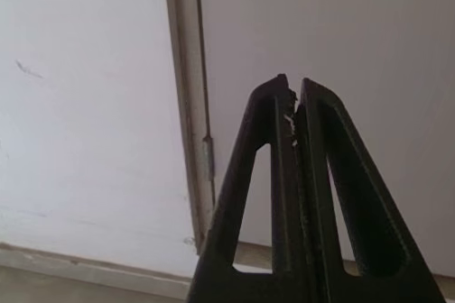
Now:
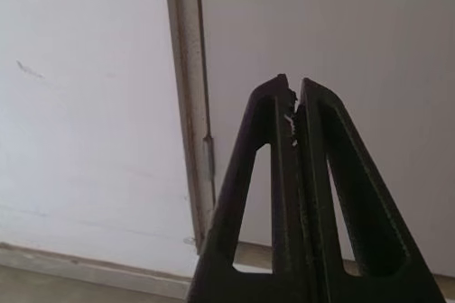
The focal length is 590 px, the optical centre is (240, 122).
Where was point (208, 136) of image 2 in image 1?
[207, 136]
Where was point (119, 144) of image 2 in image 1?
[118, 144]
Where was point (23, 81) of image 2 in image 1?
[22, 81]
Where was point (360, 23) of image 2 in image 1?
[359, 23]
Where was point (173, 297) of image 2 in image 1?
[173, 297]
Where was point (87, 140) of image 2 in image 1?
[86, 140]
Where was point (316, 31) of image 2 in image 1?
[315, 31]
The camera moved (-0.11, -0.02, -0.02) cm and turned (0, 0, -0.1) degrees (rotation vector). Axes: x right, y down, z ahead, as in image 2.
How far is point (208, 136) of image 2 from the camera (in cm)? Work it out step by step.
Same point in image 1: (207, 136)
Lens distortion: small
Corrected for the turn = (207, 136) rotated by (0, 0, 0.1) degrees = (207, 136)
Parallax in x = 207 - 208 = -1 px, too small to triangulate
Depth by eye ≈ 92.2 cm
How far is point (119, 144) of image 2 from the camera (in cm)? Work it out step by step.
Same point in image 1: (118, 144)
Lens distortion: small
Corrected for the turn = (118, 144) rotated by (0, 0, 0.1) degrees = (118, 144)
Parallax in x = 118 - 119 = -1 px, too small to triangulate
Depth by eye ≈ 92.4 cm
